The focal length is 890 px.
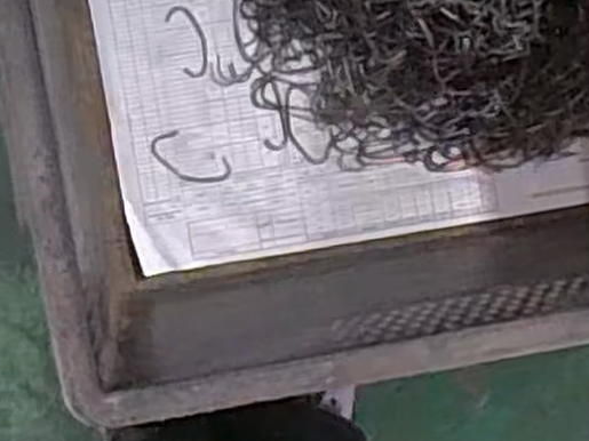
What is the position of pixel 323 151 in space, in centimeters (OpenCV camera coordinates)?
(1.2, -3.2, 41.3)

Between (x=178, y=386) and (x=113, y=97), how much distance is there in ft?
0.474

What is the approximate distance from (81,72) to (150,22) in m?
0.038

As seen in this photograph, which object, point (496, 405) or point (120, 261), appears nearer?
point (120, 261)

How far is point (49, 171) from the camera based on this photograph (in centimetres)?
28.9

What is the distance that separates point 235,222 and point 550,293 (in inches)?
5.56

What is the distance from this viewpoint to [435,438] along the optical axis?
3.154 feet

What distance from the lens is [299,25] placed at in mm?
394

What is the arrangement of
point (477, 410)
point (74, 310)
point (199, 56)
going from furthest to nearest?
1. point (477, 410)
2. point (199, 56)
3. point (74, 310)

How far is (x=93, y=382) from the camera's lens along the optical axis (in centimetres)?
30.3

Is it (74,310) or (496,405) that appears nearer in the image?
(74,310)

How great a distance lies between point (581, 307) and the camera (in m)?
0.326

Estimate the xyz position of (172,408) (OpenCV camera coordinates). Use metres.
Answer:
(-0.043, 0.065, 0.310)

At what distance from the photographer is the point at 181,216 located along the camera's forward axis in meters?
0.407

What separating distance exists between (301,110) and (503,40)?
0.092 m

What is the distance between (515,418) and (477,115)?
642 mm

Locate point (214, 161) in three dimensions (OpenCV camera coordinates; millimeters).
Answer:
(-37, -27, 405)

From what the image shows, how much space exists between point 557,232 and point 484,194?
0.041 meters

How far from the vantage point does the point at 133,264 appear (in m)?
0.406

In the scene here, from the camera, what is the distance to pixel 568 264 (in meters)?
0.445

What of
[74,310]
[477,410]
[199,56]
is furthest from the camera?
[477,410]

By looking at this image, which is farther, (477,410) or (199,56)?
(477,410)

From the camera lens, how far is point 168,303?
1.353 ft
